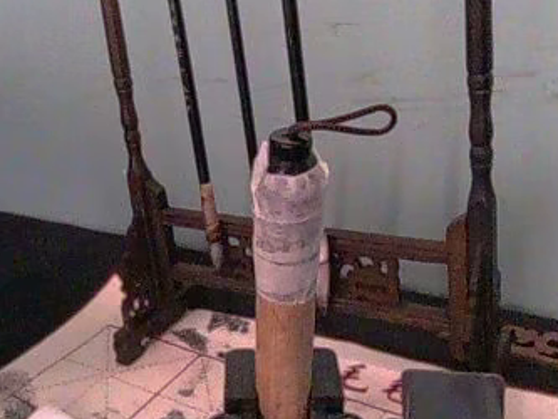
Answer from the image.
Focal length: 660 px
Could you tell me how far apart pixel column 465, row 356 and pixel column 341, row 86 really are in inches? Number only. 9.1
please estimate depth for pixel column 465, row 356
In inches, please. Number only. 15.1
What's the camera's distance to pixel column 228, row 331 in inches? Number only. 20.7
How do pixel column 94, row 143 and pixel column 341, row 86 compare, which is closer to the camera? pixel column 341, row 86
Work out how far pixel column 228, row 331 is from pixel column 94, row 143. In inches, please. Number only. 11.6
